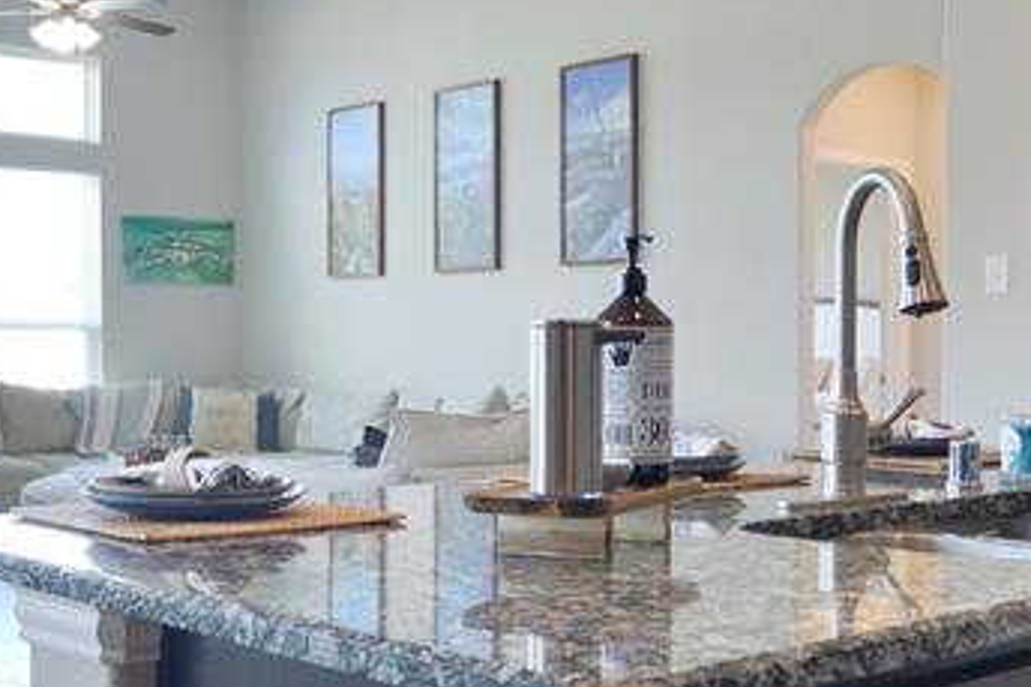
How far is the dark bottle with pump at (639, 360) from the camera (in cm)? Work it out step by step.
Edge pixels: (631, 233), (646, 488)
Real size ≈ 27.7 cm
Size in pixels = √((646 - 631)² + (488 - 233)²) = 255 px
Focal length ≈ 1550 px
Depth = focal length · real size / size in pixels = 1550 · 27.7 / 255 = 168.4 cm
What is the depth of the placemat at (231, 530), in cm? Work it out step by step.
Edge pixels: (23, 523), (402, 518)
Real size ≈ 39.2 cm
Size in pixels = √((402 - 23)² + (523 - 518)²) = 379 px
Depth = focal length · real size / size in pixels = 1550 · 39.2 / 379 = 160.3 cm
